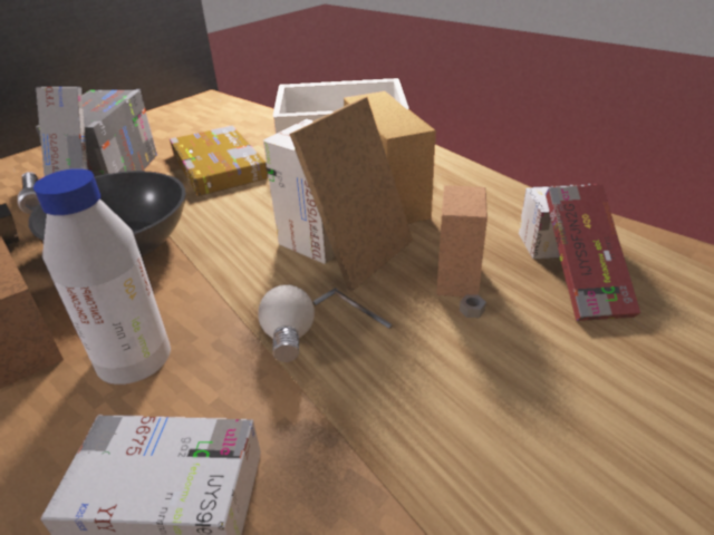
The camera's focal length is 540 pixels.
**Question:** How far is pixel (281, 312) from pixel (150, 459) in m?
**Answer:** 0.120

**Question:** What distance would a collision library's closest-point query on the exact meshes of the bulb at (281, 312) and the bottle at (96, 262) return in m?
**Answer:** 0.064

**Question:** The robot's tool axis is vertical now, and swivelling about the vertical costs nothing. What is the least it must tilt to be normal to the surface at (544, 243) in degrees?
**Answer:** 90

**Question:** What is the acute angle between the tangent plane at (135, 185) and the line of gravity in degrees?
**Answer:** 24

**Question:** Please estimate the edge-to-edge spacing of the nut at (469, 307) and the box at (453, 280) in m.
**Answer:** 0.006

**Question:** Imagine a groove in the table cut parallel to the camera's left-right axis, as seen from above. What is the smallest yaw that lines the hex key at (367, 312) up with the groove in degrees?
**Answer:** 46

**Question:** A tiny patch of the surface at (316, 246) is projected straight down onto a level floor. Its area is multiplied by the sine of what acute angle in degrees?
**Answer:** 0

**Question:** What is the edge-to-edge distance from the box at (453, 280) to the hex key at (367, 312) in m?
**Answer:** 0.049

